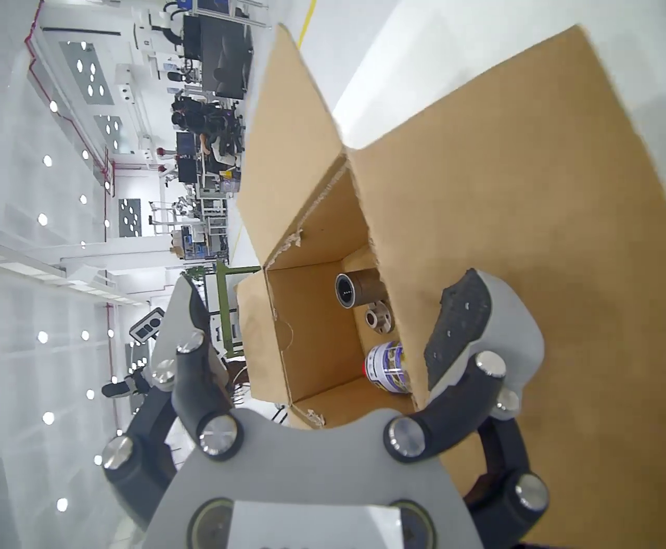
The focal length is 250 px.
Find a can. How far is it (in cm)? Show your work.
Location: (387, 365)
Opposite edges: (380, 345), (389, 392)
Span in pixels = sqrt((389 - 380)**2 + (392 - 345)**2) = 48 px
Real span ~ 5.8 cm
Depth = focal length * real span / span in pixels = 250 * 5.8 / 48 = 30.2 cm
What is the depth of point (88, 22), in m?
3.291
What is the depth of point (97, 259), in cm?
489.5
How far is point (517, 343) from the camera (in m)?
0.070
